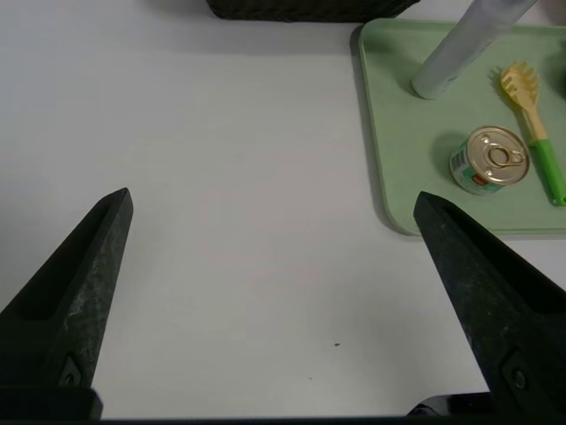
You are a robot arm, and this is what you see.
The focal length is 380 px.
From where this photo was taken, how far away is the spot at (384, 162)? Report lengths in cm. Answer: 42
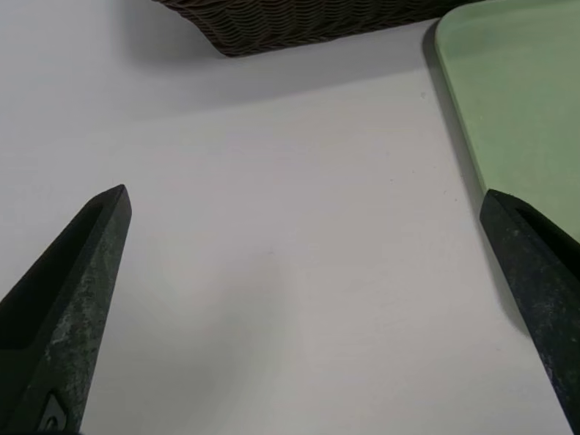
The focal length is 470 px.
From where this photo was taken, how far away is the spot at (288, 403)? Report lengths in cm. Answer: 28
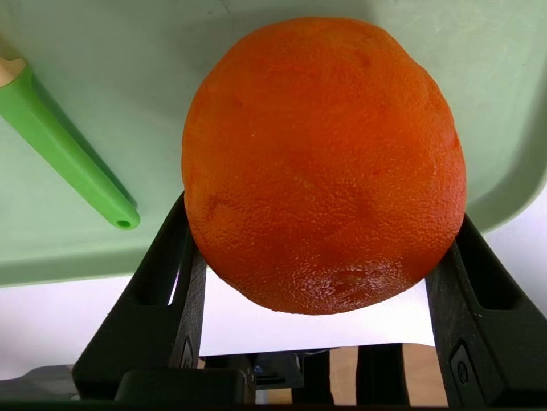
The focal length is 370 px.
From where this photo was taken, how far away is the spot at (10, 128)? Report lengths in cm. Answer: 14
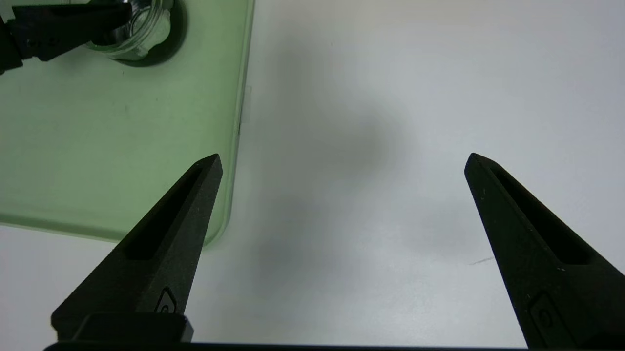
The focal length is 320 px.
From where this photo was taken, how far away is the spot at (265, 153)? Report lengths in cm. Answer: 26
